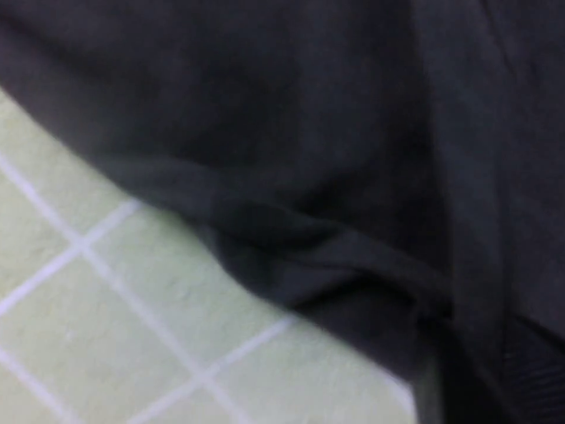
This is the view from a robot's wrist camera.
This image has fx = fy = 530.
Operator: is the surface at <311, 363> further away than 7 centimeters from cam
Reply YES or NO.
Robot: YES
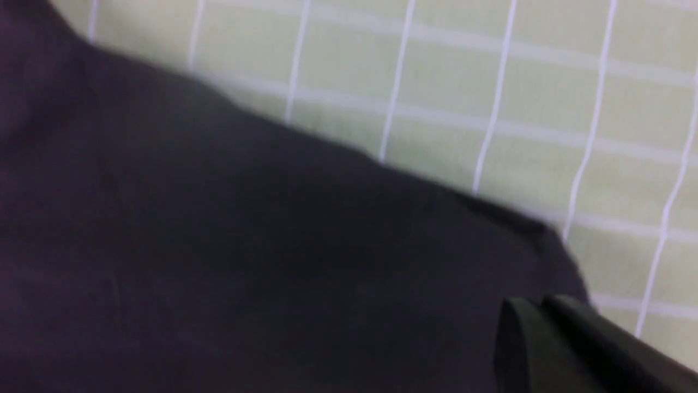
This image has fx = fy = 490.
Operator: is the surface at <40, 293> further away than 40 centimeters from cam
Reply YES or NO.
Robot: NO
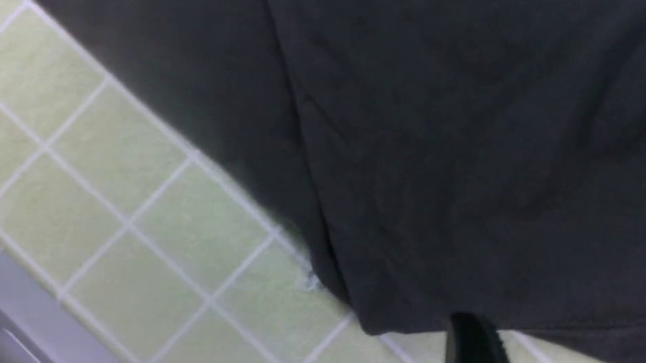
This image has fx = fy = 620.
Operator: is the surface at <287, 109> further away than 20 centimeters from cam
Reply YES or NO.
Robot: YES
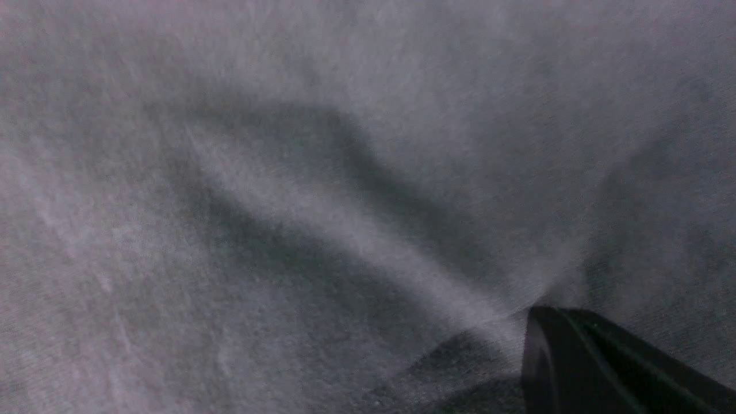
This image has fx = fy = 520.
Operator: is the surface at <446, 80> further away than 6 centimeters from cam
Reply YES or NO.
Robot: YES
